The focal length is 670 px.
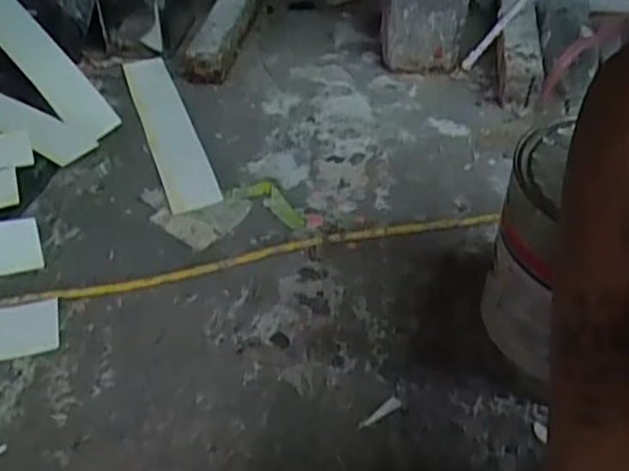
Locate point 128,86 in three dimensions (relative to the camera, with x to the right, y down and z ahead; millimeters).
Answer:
(-274, -220, 976)

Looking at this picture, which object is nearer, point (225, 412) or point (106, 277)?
point (225, 412)

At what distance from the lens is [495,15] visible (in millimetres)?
1023

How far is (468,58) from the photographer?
0.990 m

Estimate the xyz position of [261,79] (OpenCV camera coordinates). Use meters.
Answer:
(-0.080, -0.236, 1.005)

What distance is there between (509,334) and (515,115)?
44.2 centimetres

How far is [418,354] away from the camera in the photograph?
63.4 centimetres

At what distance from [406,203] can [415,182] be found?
41mm

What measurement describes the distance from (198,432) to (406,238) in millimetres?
312

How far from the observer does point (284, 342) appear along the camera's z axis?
646mm

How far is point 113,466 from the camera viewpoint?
1.849 ft

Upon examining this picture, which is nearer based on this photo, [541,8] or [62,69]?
[62,69]

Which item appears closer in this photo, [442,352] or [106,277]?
[442,352]

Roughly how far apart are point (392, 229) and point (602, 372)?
489 mm

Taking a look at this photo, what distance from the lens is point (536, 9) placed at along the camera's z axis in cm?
101.1

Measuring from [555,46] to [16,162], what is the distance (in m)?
0.745

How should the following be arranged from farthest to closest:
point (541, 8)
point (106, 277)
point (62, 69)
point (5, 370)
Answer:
point (541, 8) → point (62, 69) → point (106, 277) → point (5, 370)

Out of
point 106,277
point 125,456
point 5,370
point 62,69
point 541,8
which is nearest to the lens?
point 125,456

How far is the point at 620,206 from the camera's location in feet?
0.969

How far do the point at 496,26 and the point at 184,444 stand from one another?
2.510ft

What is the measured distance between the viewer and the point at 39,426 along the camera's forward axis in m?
0.589

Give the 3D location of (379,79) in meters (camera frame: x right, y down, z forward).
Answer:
(0.097, -0.235, 0.999)

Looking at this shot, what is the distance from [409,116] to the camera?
0.914m
